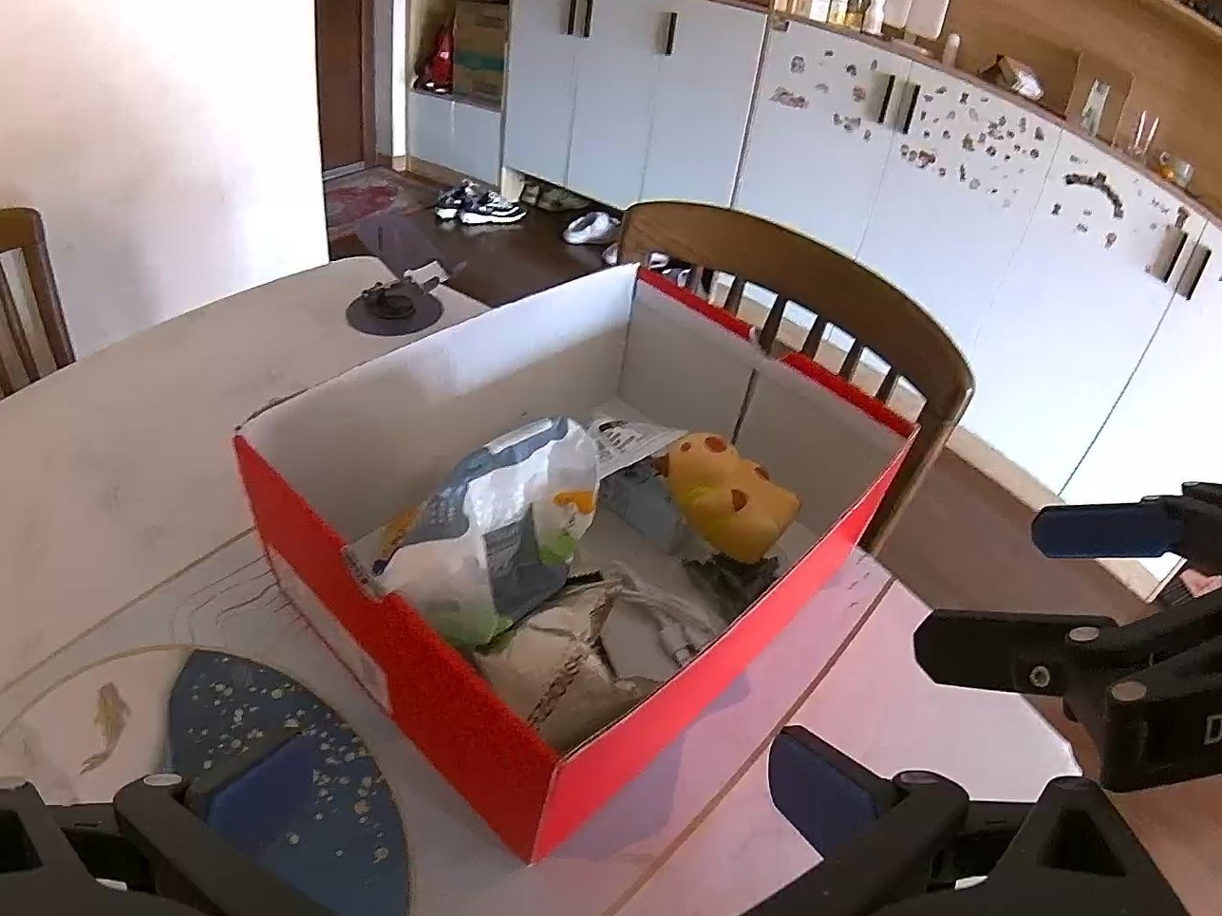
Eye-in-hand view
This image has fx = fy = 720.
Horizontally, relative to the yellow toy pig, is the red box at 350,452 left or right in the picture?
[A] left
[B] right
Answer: [A]
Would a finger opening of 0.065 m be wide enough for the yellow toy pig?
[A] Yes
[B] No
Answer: [A]
